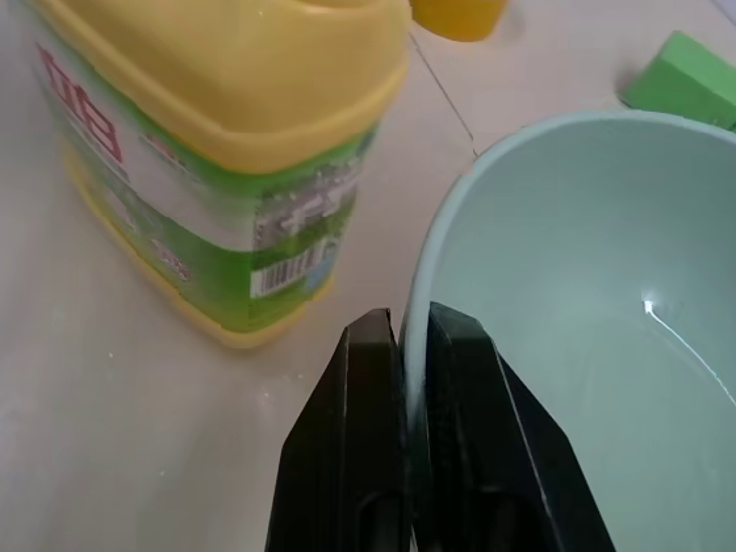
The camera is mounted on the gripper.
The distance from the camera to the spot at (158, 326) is 8.2 inches.
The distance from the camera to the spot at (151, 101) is 4.1 inches.
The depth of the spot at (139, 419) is 7.6 inches.
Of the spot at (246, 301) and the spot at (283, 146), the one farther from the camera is the spot at (246, 301).
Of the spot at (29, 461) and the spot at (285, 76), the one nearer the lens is the spot at (285, 76).
